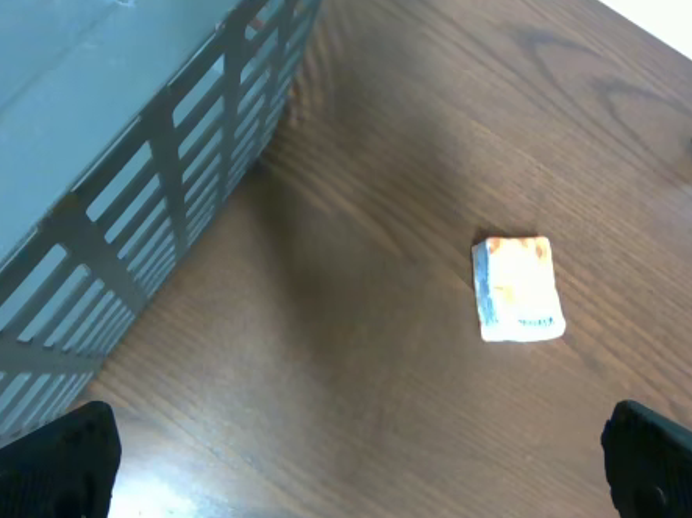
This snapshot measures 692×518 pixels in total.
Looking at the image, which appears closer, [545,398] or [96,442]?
[96,442]

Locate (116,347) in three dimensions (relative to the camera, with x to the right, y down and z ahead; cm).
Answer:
(-14.4, 5.6, 32.2)

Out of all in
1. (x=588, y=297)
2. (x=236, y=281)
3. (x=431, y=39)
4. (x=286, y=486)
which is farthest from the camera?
(x=431, y=39)

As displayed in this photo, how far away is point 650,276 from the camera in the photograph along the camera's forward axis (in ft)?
1.384

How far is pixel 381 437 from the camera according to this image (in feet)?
1.129

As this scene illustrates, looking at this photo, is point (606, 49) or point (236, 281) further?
point (606, 49)

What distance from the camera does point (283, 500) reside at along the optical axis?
32.2 centimetres

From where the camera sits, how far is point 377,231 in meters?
0.382

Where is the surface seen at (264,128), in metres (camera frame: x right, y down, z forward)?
(-0.049, -0.080, 0.309)

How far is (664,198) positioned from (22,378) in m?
0.491

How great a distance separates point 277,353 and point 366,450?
0.088 m

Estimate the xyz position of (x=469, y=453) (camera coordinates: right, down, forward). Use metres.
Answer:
(0.087, 0.136, 0.353)

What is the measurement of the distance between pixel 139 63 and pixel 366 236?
0.261m

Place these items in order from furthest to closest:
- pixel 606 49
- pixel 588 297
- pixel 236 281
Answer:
1. pixel 606 49
2. pixel 588 297
3. pixel 236 281

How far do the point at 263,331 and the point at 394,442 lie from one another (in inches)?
4.59

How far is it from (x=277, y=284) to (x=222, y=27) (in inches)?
9.08

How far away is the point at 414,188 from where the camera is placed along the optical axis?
0.398m

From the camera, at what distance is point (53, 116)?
0.396ft

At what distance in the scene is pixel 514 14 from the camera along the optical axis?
18.44 inches

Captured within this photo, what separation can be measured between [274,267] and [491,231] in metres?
0.174

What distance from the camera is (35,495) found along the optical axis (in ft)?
0.247

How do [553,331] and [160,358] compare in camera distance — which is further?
[553,331]

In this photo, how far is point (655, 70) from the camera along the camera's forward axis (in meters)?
0.486
